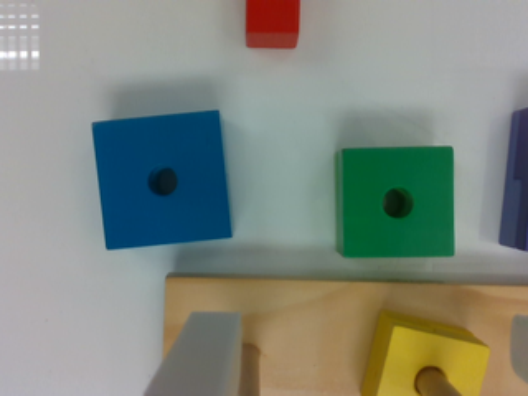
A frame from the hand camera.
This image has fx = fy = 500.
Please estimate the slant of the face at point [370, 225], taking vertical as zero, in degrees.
88

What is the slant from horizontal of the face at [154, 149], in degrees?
1

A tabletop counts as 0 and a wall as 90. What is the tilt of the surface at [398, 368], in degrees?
3

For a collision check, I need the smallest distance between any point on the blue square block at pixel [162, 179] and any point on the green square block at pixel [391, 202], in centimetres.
6

